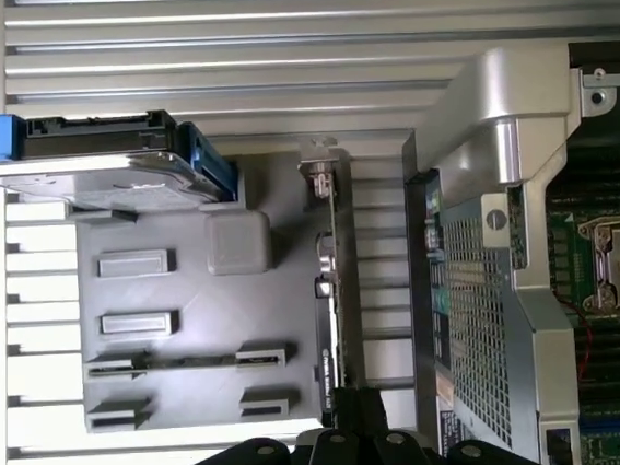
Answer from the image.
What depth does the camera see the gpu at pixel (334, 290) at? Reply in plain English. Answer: I'd estimate 260mm.
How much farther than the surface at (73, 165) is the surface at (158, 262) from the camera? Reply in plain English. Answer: 135mm farther.
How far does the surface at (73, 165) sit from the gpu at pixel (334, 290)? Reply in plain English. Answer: Approximately 151mm.
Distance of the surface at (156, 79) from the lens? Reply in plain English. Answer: Approximately 357mm.
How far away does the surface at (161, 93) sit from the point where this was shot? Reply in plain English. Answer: Approximately 357mm.
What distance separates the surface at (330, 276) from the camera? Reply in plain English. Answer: Roughly 262mm from the viewpoint.
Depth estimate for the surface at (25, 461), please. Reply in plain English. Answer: Its depth is about 338mm.
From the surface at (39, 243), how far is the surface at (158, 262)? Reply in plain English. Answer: Estimated: 105mm.
